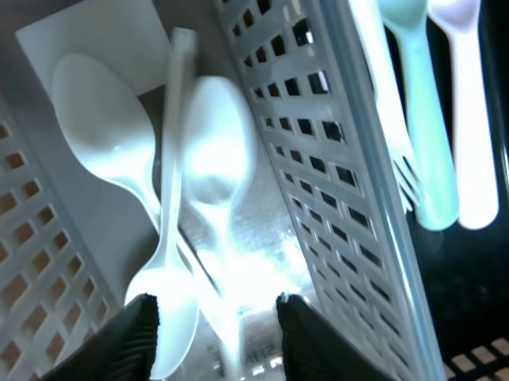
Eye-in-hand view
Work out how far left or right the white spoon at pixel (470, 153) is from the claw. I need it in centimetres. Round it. Roughly 13 centimetres right.
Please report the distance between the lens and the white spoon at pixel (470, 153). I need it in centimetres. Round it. Estimated at 17 centimetres.
